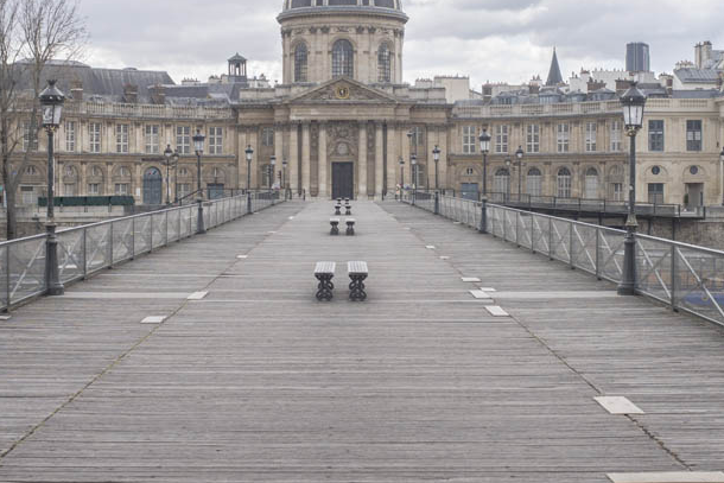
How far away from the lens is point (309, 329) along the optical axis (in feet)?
44.3

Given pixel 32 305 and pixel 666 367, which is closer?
pixel 666 367

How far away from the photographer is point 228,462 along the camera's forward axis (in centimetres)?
738

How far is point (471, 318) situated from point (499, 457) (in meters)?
7.03

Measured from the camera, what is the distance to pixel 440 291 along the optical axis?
58.3 ft

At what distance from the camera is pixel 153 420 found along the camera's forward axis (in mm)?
8567

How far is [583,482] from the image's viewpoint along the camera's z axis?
701 centimetres

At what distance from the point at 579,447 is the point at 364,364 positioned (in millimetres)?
3634

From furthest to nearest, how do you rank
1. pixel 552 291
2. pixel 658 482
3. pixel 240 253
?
pixel 240 253 → pixel 552 291 → pixel 658 482

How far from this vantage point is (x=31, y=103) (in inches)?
2442

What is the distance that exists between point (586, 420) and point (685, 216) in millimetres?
58351

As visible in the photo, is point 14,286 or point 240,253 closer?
point 14,286

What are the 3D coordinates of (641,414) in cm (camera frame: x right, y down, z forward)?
(243, 151, 892)

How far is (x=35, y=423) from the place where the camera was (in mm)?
8431

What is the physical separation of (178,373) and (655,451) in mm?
4977

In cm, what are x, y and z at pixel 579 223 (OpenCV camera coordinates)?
(454, -38, 2108)

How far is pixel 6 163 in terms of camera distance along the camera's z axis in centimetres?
4962

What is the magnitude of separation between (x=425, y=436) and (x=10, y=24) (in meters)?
49.6

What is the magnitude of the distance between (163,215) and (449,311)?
43.7 feet

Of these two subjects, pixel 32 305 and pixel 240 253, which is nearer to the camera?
pixel 32 305

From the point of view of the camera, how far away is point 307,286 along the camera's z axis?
1839 centimetres

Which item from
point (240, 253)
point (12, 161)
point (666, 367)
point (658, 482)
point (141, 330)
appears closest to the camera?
point (658, 482)

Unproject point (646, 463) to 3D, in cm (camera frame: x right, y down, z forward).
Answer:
(207, 161, 747)
